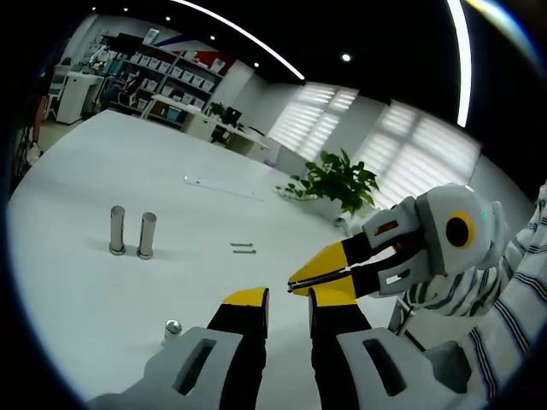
Q1. hey which is further back, the point at x=317, y=302 or the point at x=385, y=131
A1. The point at x=385, y=131

Q2. Depth reading at the point at x=326, y=130 in metres?
A2. Around 3.06 m

Q3. What is the depth value of the point at x=298, y=120 in metres?
A3. Around 3.57 m

Q4. Estimate depth: the point at x=221, y=136. I need it in metres.
A4. Around 3.51 m

Q5. Between the point at x=168, y=76 and the point at x=220, y=101, how much farther out is the latter in metres?
A5. Around 1.29 m

Q6. What is the distance between the point at x=317, y=302 and the point at x=221, y=136, measured point to point in metres?
A6. Around 4.04 m

